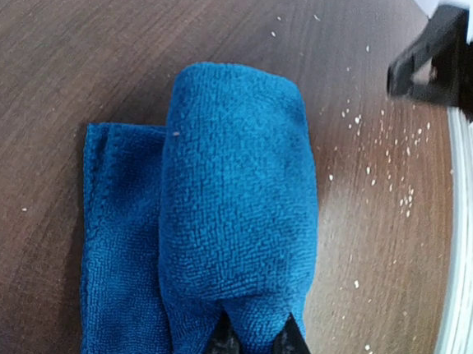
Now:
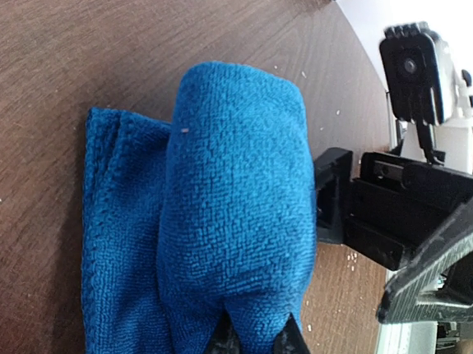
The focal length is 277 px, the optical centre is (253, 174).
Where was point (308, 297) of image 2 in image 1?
[352, 251]
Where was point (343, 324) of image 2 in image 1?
[401, 276]
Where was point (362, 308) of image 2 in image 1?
[424, 256]
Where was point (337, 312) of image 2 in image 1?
[392, 264]
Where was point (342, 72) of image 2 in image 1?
[367, 6]
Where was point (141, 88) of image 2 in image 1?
[130, 81]
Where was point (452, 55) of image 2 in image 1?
out of view
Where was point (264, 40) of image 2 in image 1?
out of view
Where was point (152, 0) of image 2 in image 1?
out of view
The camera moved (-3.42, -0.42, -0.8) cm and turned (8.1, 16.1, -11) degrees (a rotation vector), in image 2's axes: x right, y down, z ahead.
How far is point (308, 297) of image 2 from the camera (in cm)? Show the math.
Same point in image 1: (352, 251)
Lens distortion: too large to triangulate
Estimated depth ≈ 17.4 cm
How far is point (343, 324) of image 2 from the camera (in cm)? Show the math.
Same point in image 1: (401, 276)
Lens distortion: too large to triangulate
Estimated depth ≈ 20.3 cm
